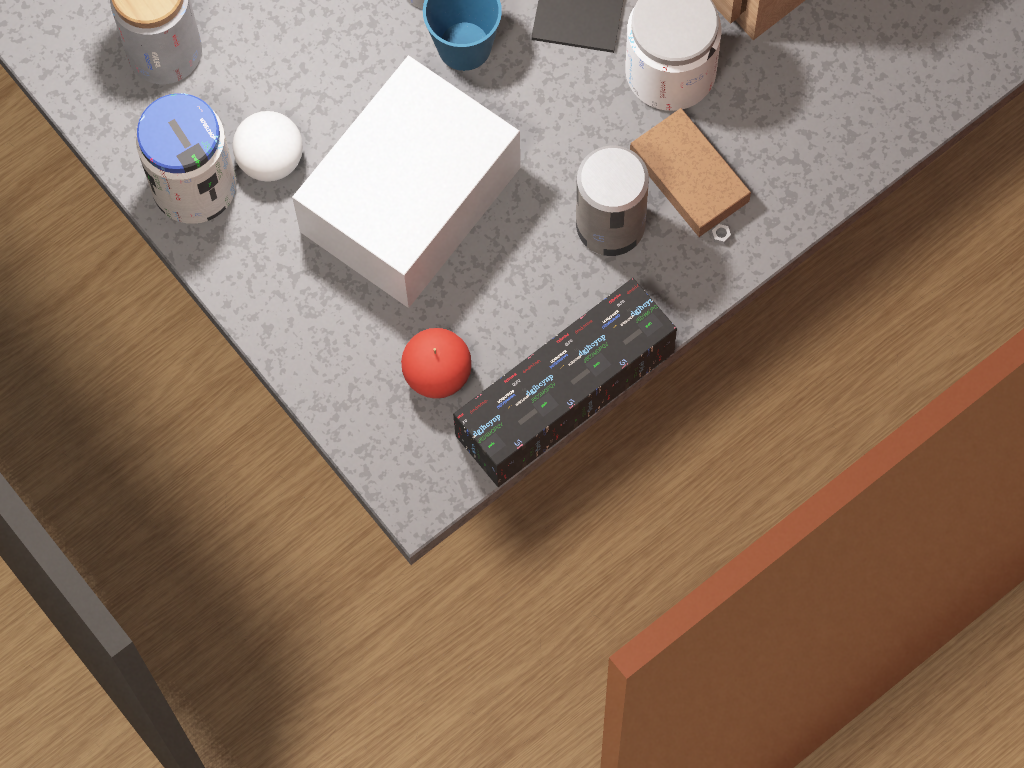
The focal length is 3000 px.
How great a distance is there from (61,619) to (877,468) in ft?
3.432

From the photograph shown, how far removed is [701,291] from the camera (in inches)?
111.75

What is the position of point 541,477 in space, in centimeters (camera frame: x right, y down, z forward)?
(3.4, 10.8, 346.4)

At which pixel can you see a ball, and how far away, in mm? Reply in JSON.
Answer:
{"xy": [267, 146], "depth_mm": 2821}

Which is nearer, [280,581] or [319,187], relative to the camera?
[319,187]

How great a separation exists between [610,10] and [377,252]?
0.368 meters

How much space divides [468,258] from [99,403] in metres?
0.795

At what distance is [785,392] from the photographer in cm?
349.2

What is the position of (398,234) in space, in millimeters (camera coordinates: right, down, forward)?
(-105, -138, 2763)

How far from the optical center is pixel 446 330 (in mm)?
2781

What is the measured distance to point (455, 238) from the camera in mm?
2829

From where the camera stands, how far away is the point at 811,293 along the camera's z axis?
3.530 m

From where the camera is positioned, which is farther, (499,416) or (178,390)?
(178,390)

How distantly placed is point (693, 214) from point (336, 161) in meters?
0.341

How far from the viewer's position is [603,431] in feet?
11.418

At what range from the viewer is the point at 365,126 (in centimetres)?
279.7

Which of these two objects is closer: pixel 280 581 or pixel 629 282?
pixel 629 282

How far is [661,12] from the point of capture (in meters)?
2.803

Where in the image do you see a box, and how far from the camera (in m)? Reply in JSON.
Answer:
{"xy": [565, 382], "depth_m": 2.738}
